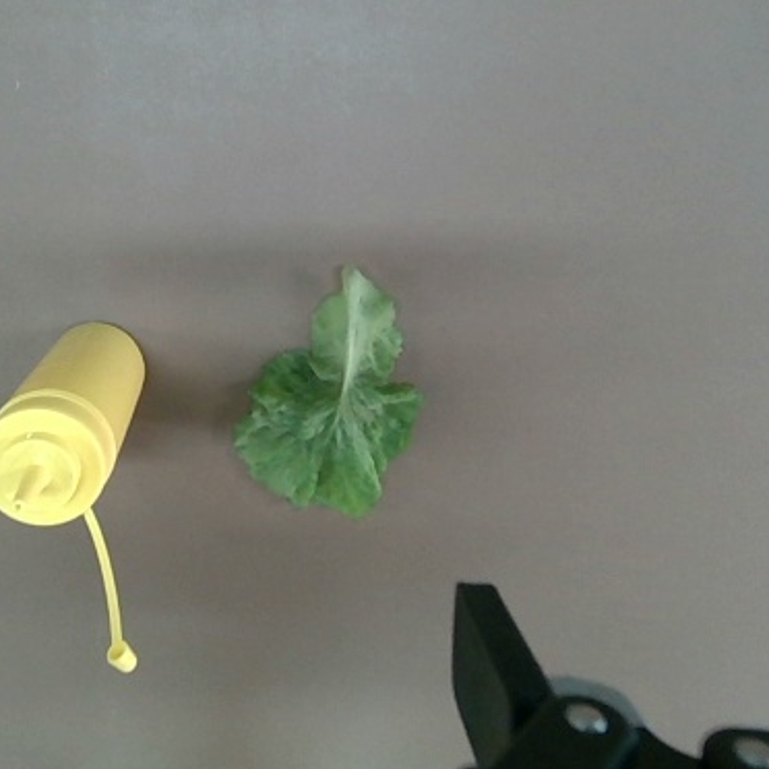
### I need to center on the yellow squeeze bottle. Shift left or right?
Left

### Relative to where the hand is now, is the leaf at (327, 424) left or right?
Right

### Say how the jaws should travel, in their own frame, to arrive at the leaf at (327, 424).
Right: 46 mm, down: 61 mm, forward: 369 mm

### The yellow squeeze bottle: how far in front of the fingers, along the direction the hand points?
~211 mm

